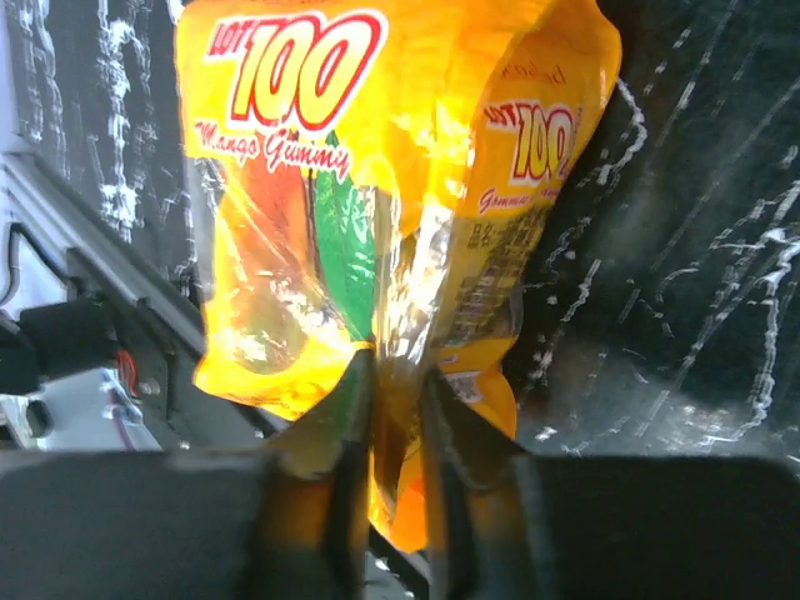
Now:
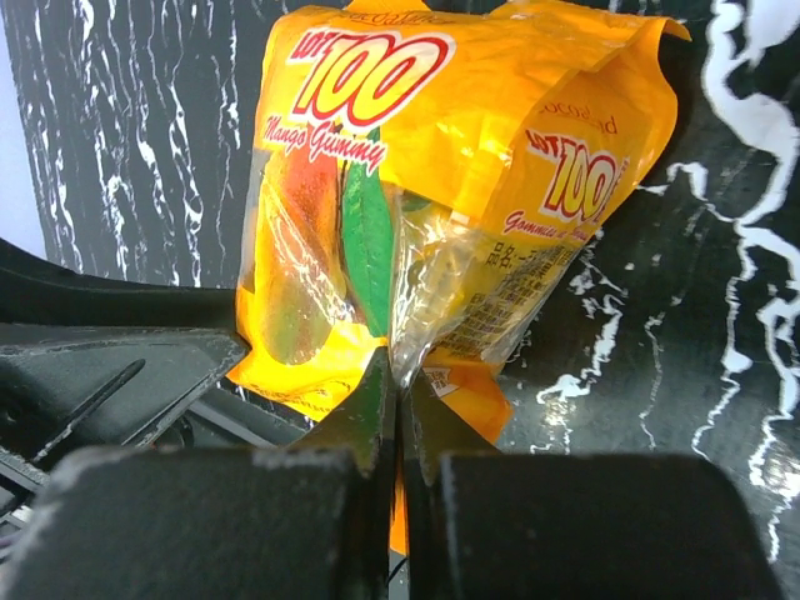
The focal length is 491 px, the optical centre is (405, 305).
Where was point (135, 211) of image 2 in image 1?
[149, 84]
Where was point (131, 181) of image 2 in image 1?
[150, 43]
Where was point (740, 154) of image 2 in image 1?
out of view
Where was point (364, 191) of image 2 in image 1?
moved
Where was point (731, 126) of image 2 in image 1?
out of view
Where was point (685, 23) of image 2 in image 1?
out of view
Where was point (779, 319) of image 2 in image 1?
out of view
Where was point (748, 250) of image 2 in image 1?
out of view
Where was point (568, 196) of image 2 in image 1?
moved
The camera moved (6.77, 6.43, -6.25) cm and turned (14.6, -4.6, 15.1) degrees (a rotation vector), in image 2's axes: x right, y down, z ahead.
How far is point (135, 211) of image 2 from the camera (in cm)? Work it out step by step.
Match in image 1: (149, 84)
Lens distortion: small
Corrected for the turn = (149, 84) rotated by (-14.6, 4.6, -15.1) degrees = (182, 286)
Disparity in y = 286 - 211 = 75 px
Pixels from centre = 286 - 305 = -19 px
Depth = (focal length · move down - pixels from centre · move ahead) / disparity = (491 · 6.43 - (-19) · (-6.25)) / 75 = (3157.13 - 118.75) / 75 = 3038.38 / 75 = 40.5 cm
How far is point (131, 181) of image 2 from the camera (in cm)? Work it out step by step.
Match in image 1: (150, 43)
Lens distortion: small
Corrected for the turn = (150, 43) rotated by (-14.6, 4.6, -15.1) degrees = (178, 252)
Disparity in y = 252 - 181 = 71 px
Pixels from centre = 252 - 305 = -53 px
Depth = (focal length · move down - pixels from centre · move ahead) / disparity = (491 · 6.43 - (-53) · (-6.25)) / 71 = (3157.13 - 331.25) / 71 = 2825.88 / 71 = 39.8 cm
